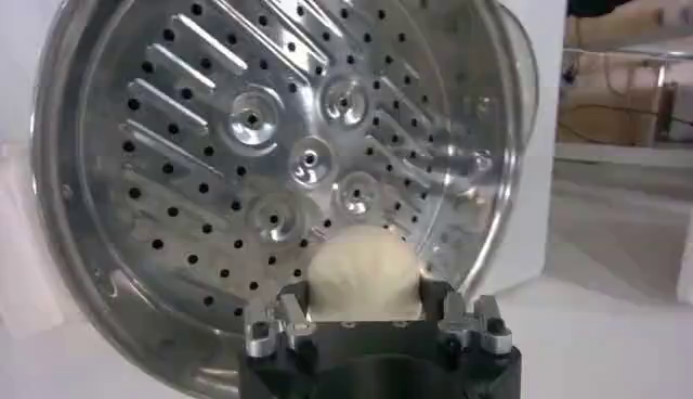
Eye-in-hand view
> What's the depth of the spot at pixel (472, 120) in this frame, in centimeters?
30.2 cm
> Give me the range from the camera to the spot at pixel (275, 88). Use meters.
0.242 m
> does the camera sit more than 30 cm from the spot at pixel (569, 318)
Yes
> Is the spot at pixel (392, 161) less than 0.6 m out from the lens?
Yes
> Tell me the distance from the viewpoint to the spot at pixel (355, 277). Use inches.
7.3 in
